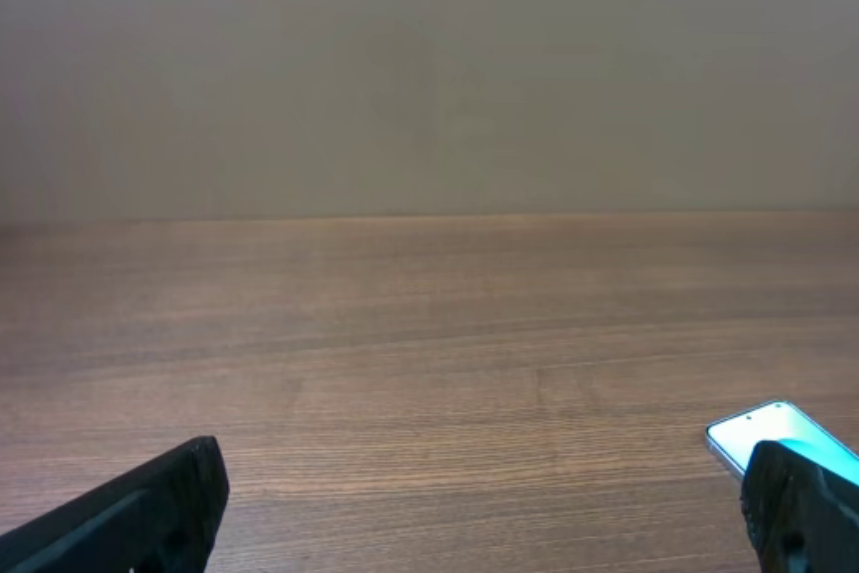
Operator: What is the remaining forward travel for the fingers to reach the phone located at [775, 421]?
Robot: 18.8 centimeters
Operator: How much do the fingers need to go left or right to get in line with the phone located at [775, 421]?
Robot: 17.5 centimeters right
